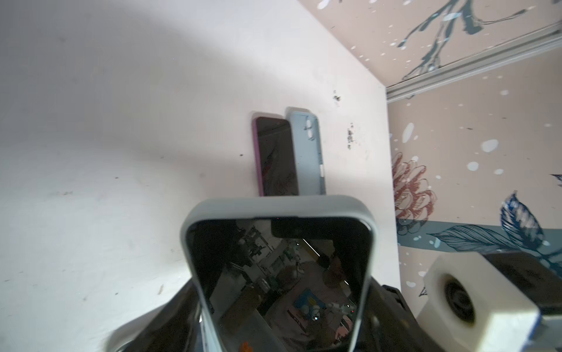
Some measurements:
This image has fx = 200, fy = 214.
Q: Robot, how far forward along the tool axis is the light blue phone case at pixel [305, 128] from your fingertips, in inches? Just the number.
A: 11.1
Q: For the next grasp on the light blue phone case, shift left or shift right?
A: right
